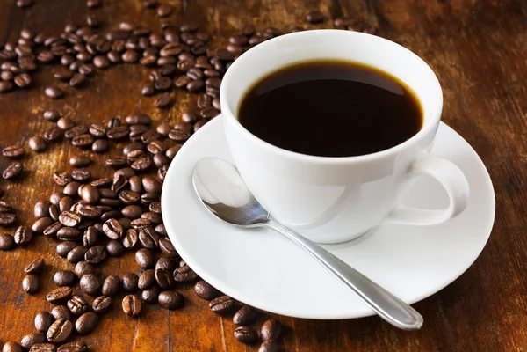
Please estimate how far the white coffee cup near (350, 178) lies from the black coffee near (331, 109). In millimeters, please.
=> My estimate is 52 mm.
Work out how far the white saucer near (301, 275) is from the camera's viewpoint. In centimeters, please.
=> Somewhere near 39.4 cm.
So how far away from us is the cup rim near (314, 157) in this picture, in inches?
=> About 14.3 in from the camera.
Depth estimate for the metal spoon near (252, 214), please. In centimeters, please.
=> The depth is 42.1 cm.
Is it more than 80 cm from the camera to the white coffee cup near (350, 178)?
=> nope
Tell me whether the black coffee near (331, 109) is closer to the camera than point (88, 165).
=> yep
